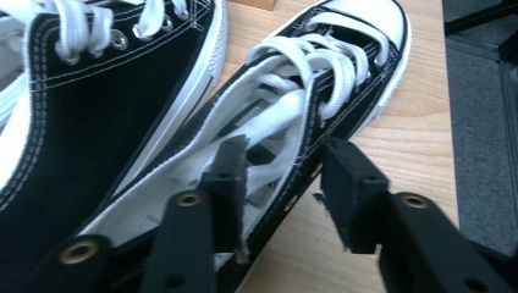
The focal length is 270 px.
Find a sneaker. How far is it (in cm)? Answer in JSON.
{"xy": [312, 87], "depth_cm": 9.8}
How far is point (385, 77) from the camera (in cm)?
15.8
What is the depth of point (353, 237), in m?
0.080
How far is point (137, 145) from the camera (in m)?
0.131
